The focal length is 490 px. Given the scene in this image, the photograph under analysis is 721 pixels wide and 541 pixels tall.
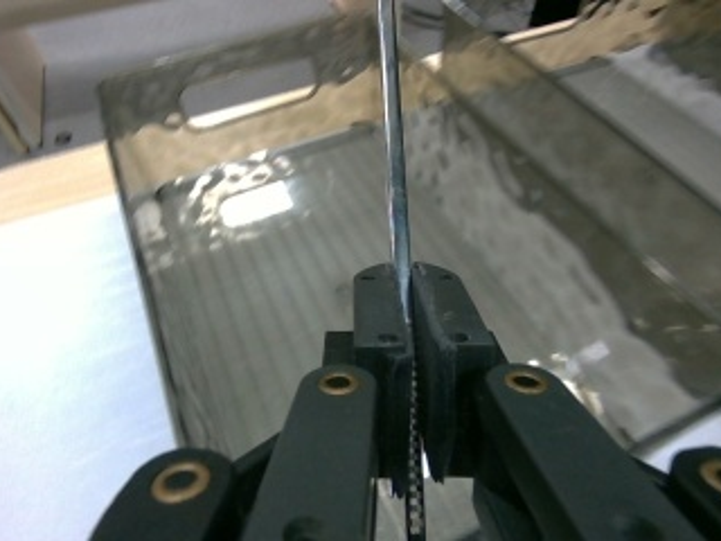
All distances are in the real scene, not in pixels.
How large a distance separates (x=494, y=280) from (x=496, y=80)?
0.114 meters

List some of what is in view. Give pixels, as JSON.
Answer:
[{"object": "thin metal chopstick", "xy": [395, 170]}]

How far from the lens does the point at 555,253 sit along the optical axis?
0.198 meters

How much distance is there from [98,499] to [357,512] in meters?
0.188

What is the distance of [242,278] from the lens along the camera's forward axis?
0.843ft

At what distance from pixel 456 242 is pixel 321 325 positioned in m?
0.086

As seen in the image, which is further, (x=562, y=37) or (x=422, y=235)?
(x=562, y=37)

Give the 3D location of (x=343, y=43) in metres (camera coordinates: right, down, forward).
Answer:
(-0.010, -0.134, 0.288)

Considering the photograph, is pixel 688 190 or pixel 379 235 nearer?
pixel 688 190

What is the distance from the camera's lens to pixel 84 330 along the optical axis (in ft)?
0.797

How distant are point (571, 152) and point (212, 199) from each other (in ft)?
0.659

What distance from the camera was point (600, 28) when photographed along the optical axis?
0.362 metres

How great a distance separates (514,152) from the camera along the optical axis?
0.201 metres

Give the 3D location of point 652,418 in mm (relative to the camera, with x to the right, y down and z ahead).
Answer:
(107, 54, 178)

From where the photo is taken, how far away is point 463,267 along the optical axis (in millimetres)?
253

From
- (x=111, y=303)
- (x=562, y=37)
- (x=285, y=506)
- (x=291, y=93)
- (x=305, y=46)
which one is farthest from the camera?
(x=562, y=37)

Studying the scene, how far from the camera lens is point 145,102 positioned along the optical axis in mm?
273

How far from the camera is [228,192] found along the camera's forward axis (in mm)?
300
